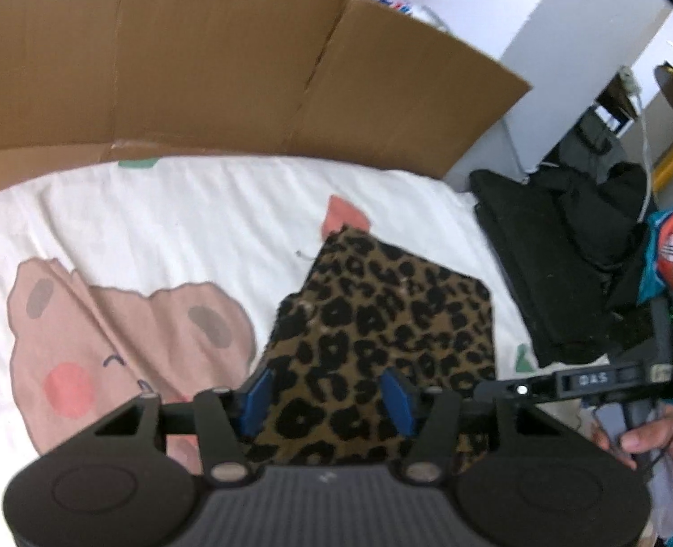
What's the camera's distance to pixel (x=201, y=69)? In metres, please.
It's 0.259m away.
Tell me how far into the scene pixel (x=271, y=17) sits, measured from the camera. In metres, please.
Roughly 0.231m from the viewpoint.
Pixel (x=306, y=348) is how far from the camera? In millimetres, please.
Looks like 192mm.
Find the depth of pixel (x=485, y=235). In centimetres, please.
It's roughly 38.6cm from the lens.
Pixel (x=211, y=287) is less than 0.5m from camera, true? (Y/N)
Y
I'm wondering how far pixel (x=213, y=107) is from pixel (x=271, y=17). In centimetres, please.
That's roughly 11.5cm.
